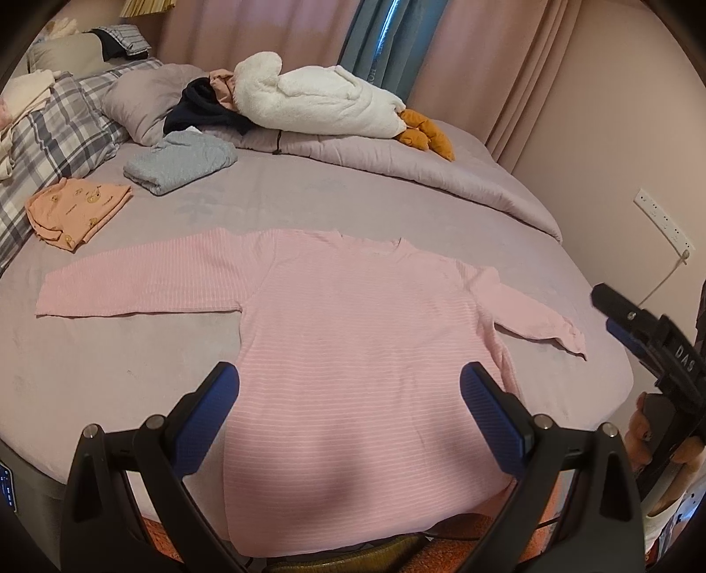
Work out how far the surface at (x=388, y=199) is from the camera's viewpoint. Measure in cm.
60.7
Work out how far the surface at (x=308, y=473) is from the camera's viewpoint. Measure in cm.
20.4
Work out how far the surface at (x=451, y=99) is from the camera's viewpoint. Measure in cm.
117.2
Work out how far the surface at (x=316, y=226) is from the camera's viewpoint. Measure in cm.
45.8
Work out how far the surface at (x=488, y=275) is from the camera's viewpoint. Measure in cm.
47.8
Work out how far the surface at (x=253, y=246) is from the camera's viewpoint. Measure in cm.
38.0
